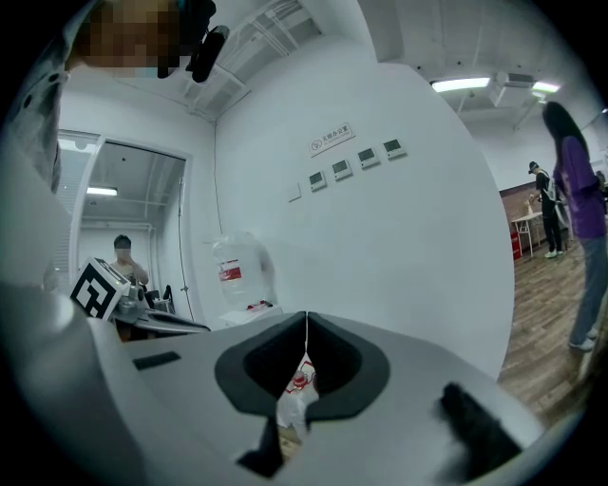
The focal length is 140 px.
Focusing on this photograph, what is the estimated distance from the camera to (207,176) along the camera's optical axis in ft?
4.215

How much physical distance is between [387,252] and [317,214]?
0.373 meters

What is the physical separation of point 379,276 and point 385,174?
17.63 inches

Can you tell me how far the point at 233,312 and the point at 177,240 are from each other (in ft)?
2.973

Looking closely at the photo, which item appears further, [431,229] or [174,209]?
[174,209]

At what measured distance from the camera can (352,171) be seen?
619 millimetres

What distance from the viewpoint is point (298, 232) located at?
76.9cm

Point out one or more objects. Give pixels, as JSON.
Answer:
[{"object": "clear jug", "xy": [296, 394]}]

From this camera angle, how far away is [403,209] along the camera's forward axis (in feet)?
1.699

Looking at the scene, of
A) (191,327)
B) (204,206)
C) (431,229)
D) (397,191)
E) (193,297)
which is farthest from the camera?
(204,206)

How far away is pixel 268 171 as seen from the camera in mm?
886

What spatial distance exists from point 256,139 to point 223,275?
1040mm

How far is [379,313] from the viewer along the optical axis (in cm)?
56.3

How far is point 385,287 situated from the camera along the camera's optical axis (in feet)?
1.822

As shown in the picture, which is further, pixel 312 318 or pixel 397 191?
pixel 397 191

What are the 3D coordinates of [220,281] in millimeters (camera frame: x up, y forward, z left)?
(-221, 729, 486)

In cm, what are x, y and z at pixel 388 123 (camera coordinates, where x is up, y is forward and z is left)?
(57.2, 51.7, -39.1)

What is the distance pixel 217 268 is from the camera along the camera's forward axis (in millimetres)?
750
